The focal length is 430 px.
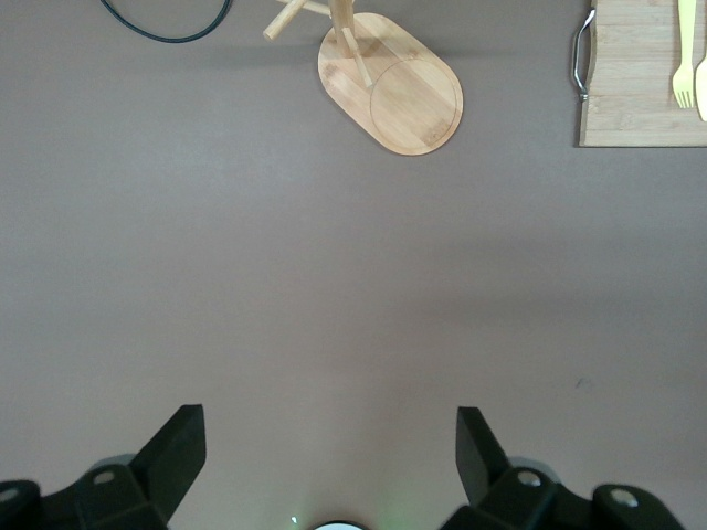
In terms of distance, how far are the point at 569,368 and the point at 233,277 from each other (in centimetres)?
53.8

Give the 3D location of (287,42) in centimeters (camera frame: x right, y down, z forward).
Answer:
(-9.6, -31.6, 59.1)

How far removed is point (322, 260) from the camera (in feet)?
2.109

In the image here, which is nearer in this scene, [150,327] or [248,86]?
[248,86]

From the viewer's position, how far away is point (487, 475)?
0.114 metres

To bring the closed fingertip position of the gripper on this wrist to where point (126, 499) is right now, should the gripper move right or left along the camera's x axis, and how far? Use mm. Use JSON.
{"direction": "left", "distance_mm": 42}

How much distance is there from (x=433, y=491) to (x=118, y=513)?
2.360 ft

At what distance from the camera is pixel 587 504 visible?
102mm

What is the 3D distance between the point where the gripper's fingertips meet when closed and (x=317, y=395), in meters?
0.537

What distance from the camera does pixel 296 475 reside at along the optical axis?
27.81 inches

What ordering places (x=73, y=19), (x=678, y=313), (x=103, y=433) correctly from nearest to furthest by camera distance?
(x=73, y=19), (x=678, y=313), (x=103, y=433)

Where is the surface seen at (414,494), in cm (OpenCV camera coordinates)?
(9.6, 37.3, 70.8)

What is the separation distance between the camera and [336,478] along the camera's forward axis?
0.706 metres

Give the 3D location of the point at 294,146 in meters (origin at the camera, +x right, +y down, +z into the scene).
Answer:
(-0.090, -0.178, 0.615)

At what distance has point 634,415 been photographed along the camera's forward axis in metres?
0.676

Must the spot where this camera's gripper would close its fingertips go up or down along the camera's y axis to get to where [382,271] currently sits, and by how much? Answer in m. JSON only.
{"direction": "up", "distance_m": 0.060}

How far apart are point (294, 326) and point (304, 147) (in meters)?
0.268

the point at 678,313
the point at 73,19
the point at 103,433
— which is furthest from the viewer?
the point at 103,433

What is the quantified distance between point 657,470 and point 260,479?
0.652 metres

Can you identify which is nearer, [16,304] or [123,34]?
[123,34]

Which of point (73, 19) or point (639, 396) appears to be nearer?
point (73, 19)

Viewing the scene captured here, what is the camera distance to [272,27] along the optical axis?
343mm

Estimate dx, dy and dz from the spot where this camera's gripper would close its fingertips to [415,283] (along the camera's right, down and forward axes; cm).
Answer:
(9.9, -4.2, 48.2)

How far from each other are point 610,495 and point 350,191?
0.557 metres

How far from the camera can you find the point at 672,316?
0.647m

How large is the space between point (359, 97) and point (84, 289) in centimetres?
50.8

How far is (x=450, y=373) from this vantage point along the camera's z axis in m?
0.670
